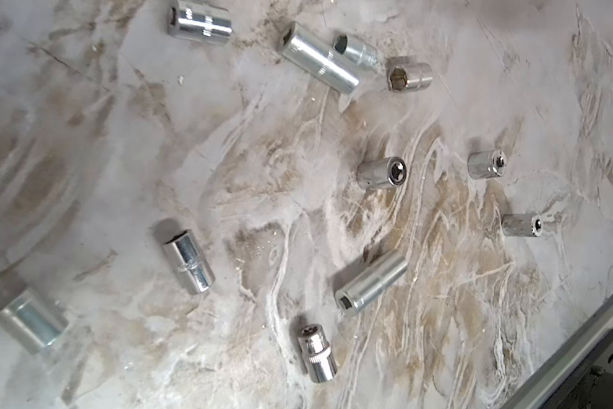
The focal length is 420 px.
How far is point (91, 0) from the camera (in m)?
0.170
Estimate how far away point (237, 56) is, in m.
0.208
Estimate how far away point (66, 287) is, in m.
0.164
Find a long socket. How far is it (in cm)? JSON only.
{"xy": [365, 287], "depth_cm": 23.6}
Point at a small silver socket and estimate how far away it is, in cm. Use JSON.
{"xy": [200, 21], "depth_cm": 18.2}
